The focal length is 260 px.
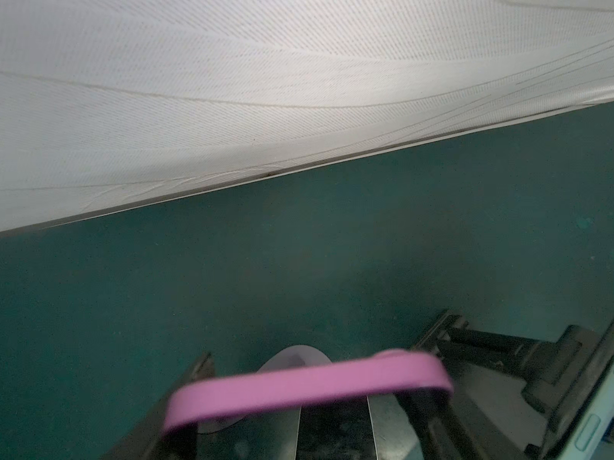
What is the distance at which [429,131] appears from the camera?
321mm

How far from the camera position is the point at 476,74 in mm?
252

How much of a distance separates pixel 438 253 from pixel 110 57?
29.9cm

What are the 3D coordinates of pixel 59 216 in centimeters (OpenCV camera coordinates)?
(-24.4, -1.2, 25.4)

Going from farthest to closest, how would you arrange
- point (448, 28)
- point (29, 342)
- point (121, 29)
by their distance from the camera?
point (29, 342), point (448, 28), point (121, 29)

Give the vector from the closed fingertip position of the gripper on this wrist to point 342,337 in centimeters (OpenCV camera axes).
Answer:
(3.2, 4.1, 13.7)

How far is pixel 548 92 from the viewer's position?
0.332 metres

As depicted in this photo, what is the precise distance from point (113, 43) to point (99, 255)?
181 millimetres

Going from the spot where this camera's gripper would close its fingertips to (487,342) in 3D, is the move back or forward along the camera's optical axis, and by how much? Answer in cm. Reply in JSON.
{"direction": "forward", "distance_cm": 7.2}

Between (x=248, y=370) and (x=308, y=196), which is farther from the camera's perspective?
(x=308, y=196)

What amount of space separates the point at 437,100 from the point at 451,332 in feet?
0.715

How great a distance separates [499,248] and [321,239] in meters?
0.189

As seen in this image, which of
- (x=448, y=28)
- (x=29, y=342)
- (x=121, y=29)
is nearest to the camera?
(x=121, y=29)

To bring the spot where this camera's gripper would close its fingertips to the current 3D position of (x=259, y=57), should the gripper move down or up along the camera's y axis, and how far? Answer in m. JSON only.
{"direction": "up", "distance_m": 0.157}

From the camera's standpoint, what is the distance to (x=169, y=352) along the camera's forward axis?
0.220 meters

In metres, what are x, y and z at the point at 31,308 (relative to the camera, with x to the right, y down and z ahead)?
(-0.238, 0.063, 0.225)

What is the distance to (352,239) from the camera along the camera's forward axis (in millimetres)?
265

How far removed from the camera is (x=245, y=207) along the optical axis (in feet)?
0.885

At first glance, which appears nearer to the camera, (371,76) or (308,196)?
(371,76)

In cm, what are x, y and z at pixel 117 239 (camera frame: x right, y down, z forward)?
(-18.3, 0.8, 25.0)

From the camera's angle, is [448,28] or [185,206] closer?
[448,28]

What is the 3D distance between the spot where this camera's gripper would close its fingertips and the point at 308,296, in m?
0.147

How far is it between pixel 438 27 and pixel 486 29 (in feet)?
0.167

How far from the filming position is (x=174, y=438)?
0.204 ft

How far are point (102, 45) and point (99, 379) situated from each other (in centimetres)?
22.5

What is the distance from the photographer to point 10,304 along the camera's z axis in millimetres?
225

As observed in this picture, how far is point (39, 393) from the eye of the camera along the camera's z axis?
20.5cm
